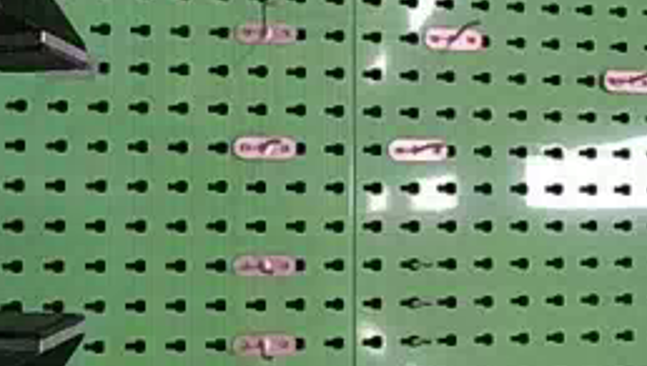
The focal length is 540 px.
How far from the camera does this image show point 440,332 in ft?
2.56

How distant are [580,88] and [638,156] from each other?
137 mm

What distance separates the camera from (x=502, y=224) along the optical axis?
0.80 meters

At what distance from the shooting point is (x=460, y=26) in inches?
31.90

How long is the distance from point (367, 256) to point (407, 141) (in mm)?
177

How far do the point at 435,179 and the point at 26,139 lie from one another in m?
0.58

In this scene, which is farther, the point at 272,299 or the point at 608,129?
the point at 608,129

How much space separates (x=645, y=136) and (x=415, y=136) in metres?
0.36

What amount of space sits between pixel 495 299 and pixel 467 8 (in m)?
0.43

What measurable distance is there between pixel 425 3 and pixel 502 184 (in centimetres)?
29.1

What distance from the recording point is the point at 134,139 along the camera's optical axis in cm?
74.9

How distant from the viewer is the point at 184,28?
79.2 cm

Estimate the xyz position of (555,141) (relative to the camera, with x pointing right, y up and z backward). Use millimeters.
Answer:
(347, 62, -815)

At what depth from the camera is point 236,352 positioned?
0.75 meters

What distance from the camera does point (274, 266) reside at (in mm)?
760

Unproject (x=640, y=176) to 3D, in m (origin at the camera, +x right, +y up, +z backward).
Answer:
(0.482, 0.009, -0.826)

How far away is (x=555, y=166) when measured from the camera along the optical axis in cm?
81.3

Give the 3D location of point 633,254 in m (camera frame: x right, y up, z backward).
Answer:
(0.467, -0.108, -0.819)

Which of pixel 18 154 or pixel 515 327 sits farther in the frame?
pixel 515 327

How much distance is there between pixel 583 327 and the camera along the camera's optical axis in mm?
805
